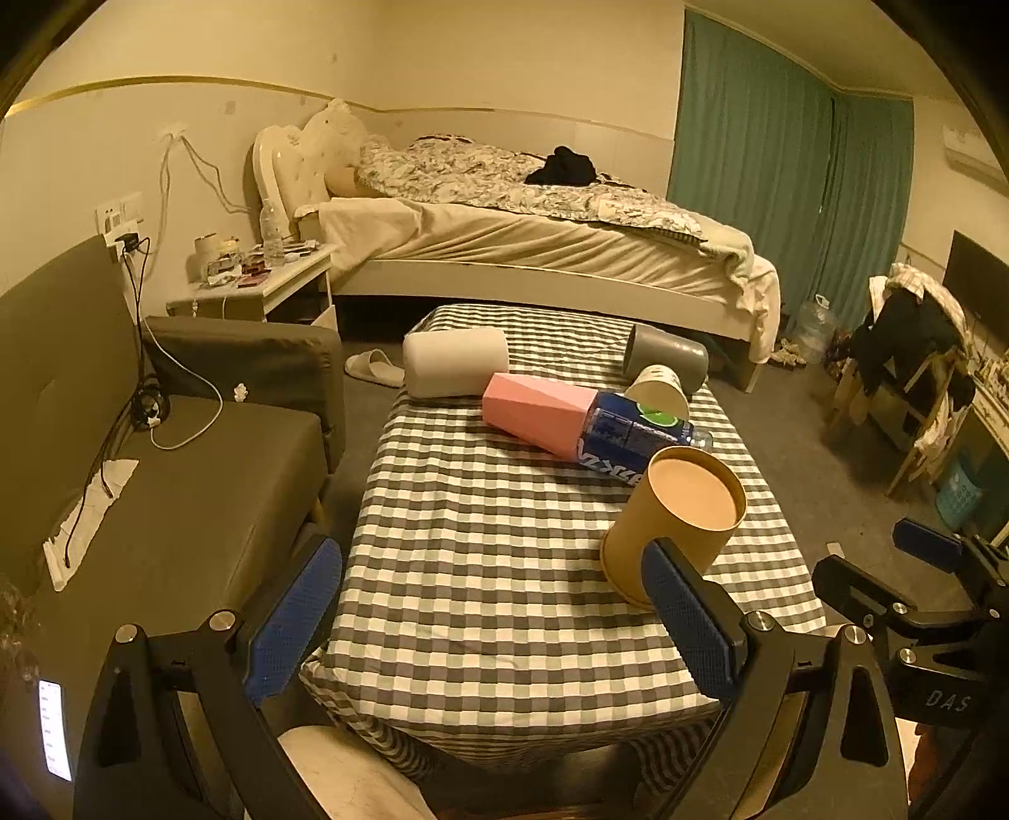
Operator: Sorting objects by depth in ascending order, with depth measured from the camera, which comes first, the brown paper cup or the white roll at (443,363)?
Robot: the brown paper cup
Operator: Advising a photographer using on-camera flash on two matching objects: which risks being overexposed, the brown paper cup or the white roll?
Robot: the brown paper cup
Operator: If the brown paper cup started tipping sideways toward the white roll, which side of the brown paper cup, right or left as the camera sees it, would need a brace?
Robot: left
Operator: Suppose the grey cylinder at (649,345) is pushed on its left side, camera view. Does it slide toward the white roll?
Robot: no
